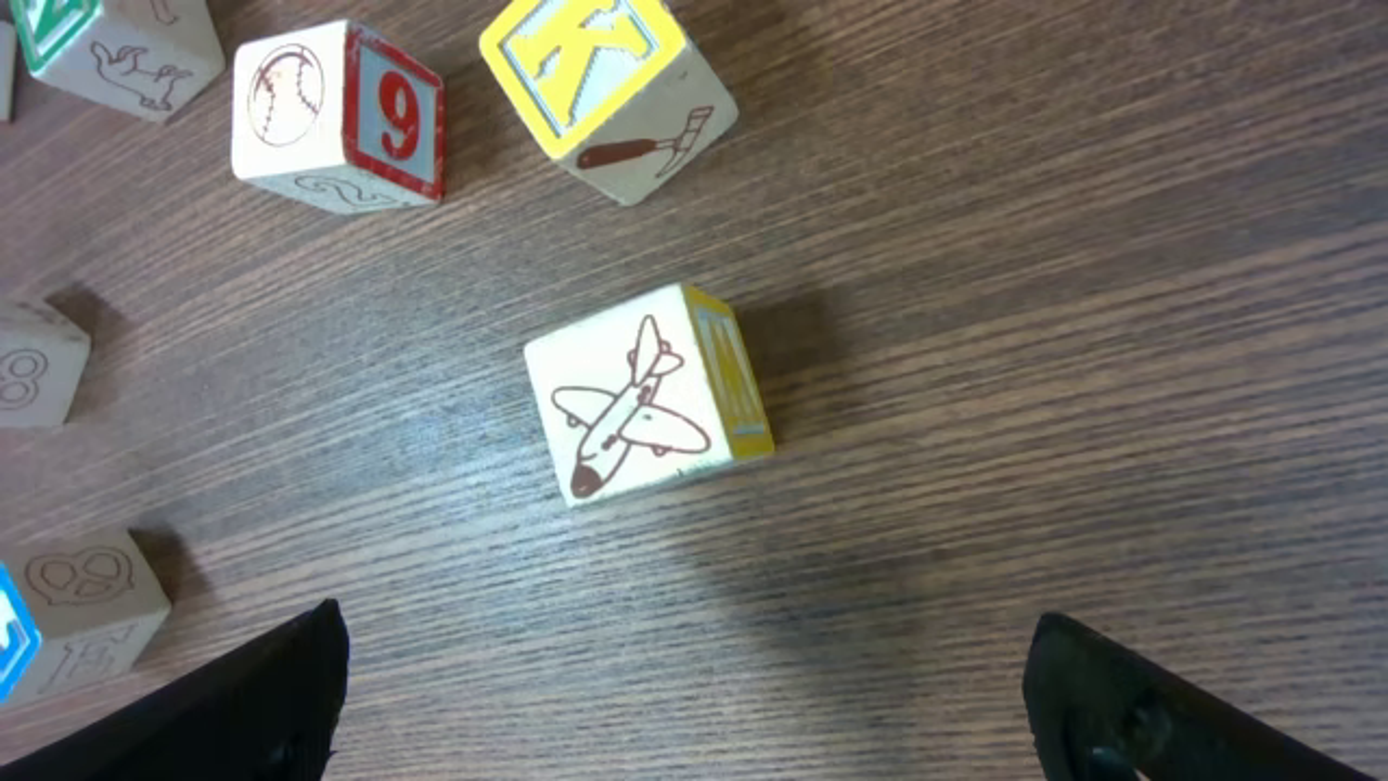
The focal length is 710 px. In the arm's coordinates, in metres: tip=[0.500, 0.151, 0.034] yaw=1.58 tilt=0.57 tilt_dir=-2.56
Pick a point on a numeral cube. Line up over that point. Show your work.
Numeral cube: pixel (643, 380)
Going straight down, the gripper lands at: (761, 578)
Offset right in the image: about -0.012 m
Offset up in the image: about 0.037 m
Image right, in the arm's axes = (cos(yaw), sin(yaw)) = (cos(1.58), sin(1.58)) = (-0.009, 1.000)
Image up, in the arm's axes = (-sin(yaw), cos(yaw)) = (-1.000, -0.009)
Move = offset right * image right + offset up * image up = -0.012 * (-0.009, 1.000) + 0.037 * (-1.000, -0.009) = (-0.037, -0.012) m
Goal = tip + move = (0.500, 0.151) + (-0.037, -0.012) = (0.463, 0.139) m
Distance to move = sqrt((-0.037)^2 + (-0.012)^2) = 0.039 m
Lined up before moving (within 0.02 m)? 0.039 >= 0.02, so no
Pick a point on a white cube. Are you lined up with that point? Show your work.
White cube: pixel (46, 346)
Going straight down, the gripper lands at: (761, 578)
Offset right in the image: about -0.206 m
Offset up in the image: about 0.051 m
Image right, in the arm's axes = (cos(yaw), sin(yaw)) = (cos(1.58), sin(1.58)) = (-0.009, 1.000)
Image up, in the arm's axes = (-sin(yaw), cos(yaw)) = (-1.000, -0.009)
Move = offset right * image right + offset up * image up = -0.206 * (-0.009, 1.000) + 0.051 * (-1.000, -0.009) = (-0.049, -0.206) m
Goal = tip + move = (0.500, 0.151) + (-0.049, -0.206) = (0.451, -0.055) m
Distance to move = sqrt((-0.049)^2 + (-0.206)^2) = 0.212 m
Lined up (within 0.02 m)? 0.212 >= 0.02, so no
